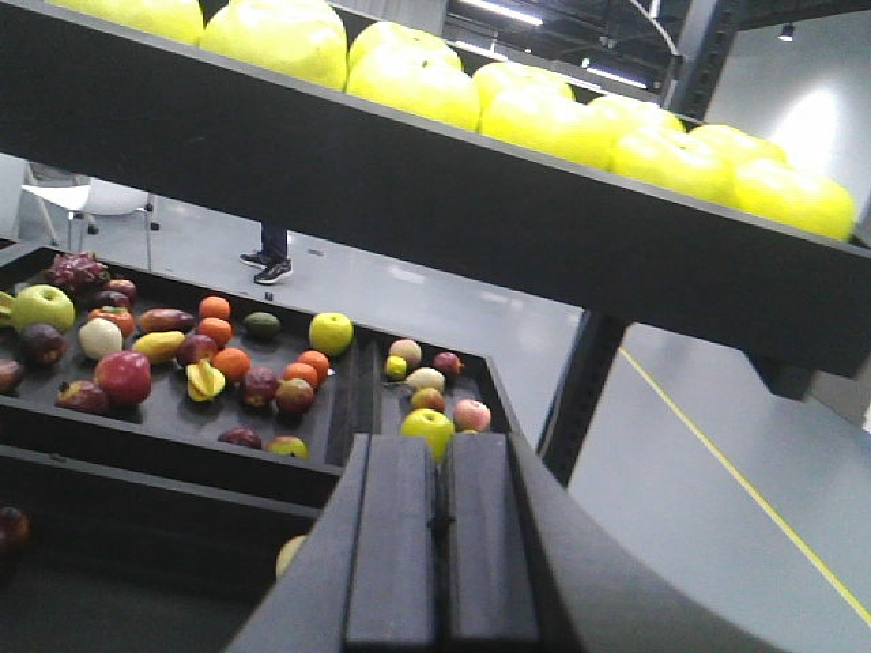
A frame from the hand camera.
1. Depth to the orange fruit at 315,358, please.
1.48 m
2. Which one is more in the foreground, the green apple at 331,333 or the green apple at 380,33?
The green apple at 380,33
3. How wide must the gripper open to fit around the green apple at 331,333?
0.11 m
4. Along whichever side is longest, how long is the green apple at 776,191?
0.10 m
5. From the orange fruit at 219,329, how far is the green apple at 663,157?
1.22 m
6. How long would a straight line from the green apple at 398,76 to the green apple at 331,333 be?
1.21 m
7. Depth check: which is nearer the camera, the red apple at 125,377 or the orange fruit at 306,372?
The red apple
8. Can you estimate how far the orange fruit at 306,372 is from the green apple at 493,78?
0.96 m
